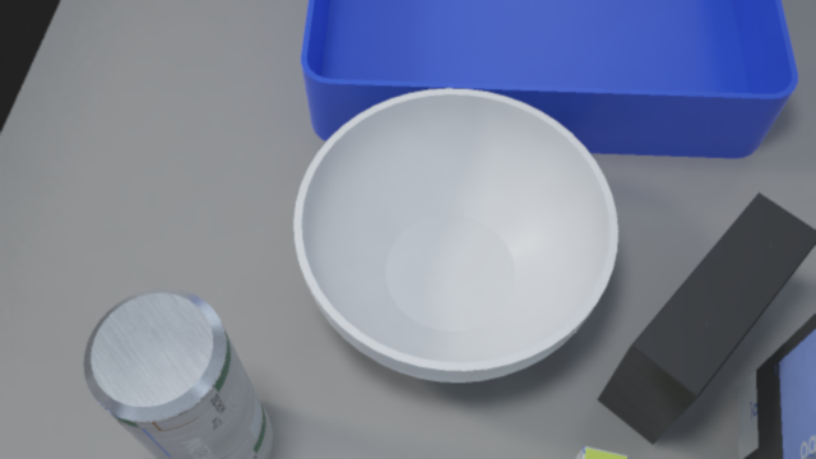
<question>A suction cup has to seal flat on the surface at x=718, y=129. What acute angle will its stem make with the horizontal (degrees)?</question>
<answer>0</answer>
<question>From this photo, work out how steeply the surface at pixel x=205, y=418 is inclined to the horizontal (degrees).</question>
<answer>90</answer>
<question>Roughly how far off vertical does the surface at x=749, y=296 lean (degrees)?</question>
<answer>90</answer>
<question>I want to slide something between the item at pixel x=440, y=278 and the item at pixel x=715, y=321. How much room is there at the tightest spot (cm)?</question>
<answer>2.4</answer>
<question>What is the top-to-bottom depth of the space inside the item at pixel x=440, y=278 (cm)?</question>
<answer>6.1</answer>
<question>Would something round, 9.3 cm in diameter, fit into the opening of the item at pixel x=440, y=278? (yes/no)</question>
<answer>yes</answer>
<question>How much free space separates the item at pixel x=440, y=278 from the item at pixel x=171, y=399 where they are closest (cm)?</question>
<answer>4.6</answer>
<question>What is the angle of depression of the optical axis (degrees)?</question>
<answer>61</answer>
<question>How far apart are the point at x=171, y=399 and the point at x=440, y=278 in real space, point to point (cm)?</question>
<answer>20.0</answer>
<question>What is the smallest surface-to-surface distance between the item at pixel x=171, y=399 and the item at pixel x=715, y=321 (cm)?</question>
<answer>16.8</answer>
